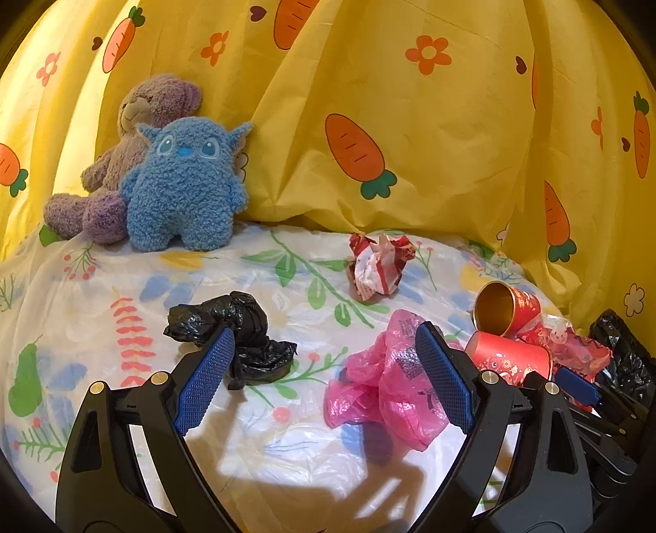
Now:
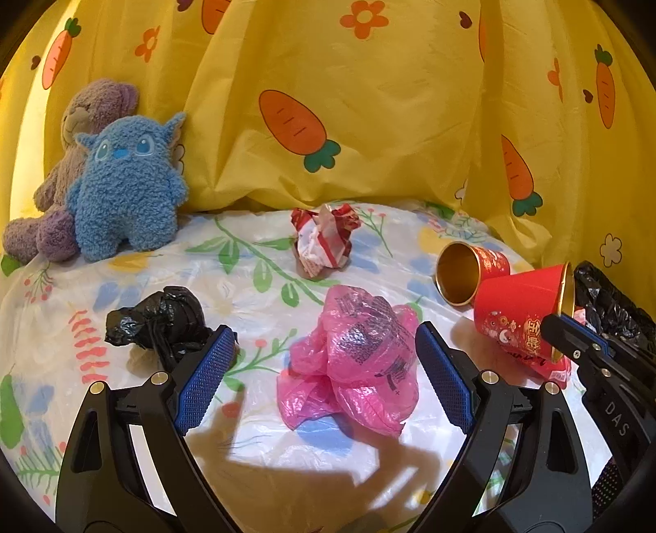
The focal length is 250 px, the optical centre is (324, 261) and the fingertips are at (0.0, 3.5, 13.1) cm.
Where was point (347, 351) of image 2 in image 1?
[401, 366]
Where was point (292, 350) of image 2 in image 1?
[349, 360]
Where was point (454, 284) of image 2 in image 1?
[489, 321]
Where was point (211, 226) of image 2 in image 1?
[267, 238]
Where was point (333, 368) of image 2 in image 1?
[386, 379]
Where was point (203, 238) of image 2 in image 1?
[260, 248]
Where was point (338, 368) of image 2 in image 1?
[389, 380]
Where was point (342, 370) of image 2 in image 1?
[393, 382]
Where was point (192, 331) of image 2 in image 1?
[255, 337]
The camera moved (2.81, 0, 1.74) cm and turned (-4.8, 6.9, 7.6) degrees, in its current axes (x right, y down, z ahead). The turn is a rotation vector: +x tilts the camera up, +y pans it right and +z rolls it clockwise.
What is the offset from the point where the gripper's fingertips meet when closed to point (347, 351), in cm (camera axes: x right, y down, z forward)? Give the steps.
Same point in image 1: (401, 366)
Lens distortion: too large to triangulate
Depth ≈ 12.0 cm
Right of the camera ≈ 1.1 cm
Down from the camera ≈ 4.5 cm
Offset = (right, down, depth) − fingertips = (1.1, 4.5, 12.0) − (0.0, 3.5, 13.1) = (1.1, 1.0, -1.1) cm
Is that point where the fingertips would close? yes
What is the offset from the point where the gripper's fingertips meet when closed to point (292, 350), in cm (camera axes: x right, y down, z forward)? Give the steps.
Same point in image 1: (349, 360)
Lens distortion: too large to triangulate
Depth ≈ 15.8 cm
Right of the camera ≈ -2.1 cm
Down from the camera ≈ 5.9 cm
Offset = (right, down, depth) − fingertips = (-2.1, 5.9, 15.8) − (0.0, 3.5, 13.1) = (-2.1, 2.4, 2.7) cm
Is that point where the fingertips would close? no
